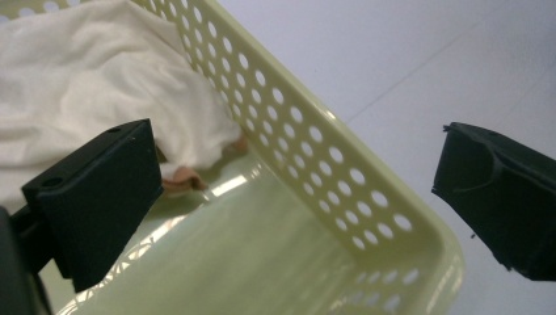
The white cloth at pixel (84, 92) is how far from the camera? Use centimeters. 18.7 cm
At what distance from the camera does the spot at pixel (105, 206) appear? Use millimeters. 66 mm
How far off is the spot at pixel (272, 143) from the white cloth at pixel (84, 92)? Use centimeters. 12.9 cm
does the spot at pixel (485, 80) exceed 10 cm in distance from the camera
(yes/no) Yes
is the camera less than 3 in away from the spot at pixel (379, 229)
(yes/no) No
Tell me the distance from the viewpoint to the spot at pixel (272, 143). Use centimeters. 18.7 cm
